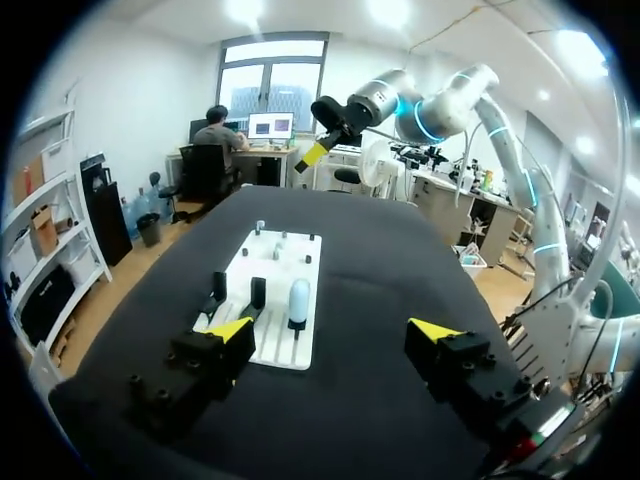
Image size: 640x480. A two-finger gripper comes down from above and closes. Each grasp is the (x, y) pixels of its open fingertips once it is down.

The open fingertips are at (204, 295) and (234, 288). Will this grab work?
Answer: Yes

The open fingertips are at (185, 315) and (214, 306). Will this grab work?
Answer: No

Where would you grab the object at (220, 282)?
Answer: [[196, 300], [243, 286]]

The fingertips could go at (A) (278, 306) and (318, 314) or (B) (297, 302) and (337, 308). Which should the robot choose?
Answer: A

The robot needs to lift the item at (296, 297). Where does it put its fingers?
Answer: [[279, 308], [316, 312]]

